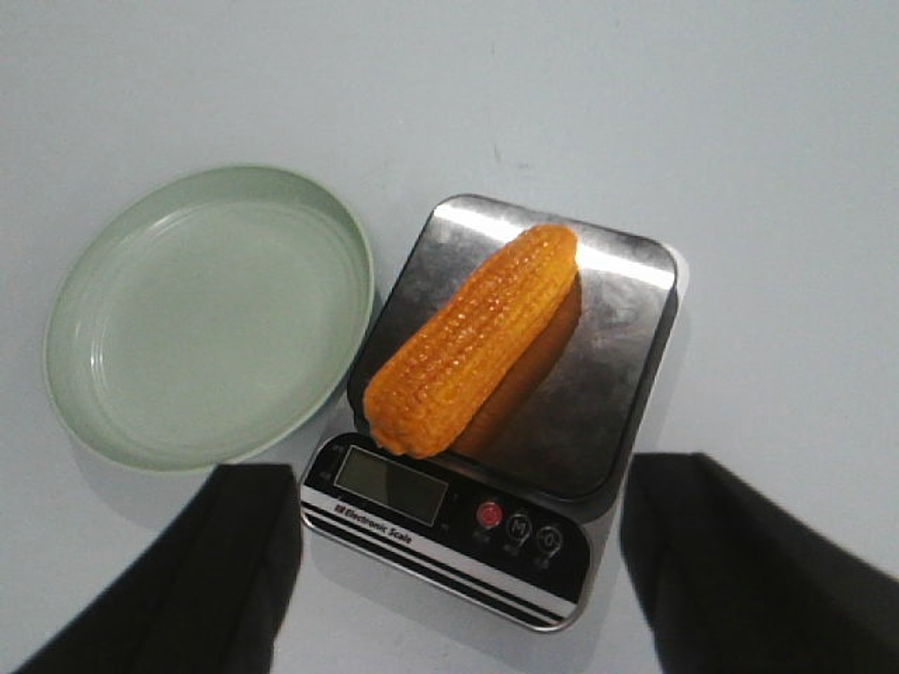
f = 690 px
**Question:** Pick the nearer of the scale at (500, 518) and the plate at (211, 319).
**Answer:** The scale is nearer.

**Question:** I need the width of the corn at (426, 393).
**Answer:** I'd say 4.1 centimetres.

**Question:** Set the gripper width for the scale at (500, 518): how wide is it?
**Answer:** About 13.9 centimetres, judging by the image.

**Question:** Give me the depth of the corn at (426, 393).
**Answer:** The camera is 29.5 centimetres from the corn at (426, 393).

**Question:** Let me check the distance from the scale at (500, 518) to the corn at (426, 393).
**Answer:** About 7.3 centimetres.

